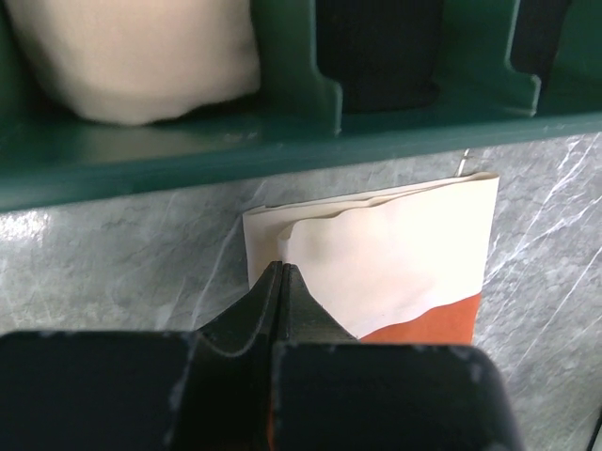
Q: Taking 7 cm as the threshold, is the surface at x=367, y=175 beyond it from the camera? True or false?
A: True.
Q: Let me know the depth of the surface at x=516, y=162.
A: 22.0 cm.
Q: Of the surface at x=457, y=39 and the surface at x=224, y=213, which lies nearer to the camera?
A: The surface at x=457, y=39.
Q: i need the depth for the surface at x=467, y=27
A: 10.8 cm.
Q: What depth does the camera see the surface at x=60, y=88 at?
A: 8.1 cm.
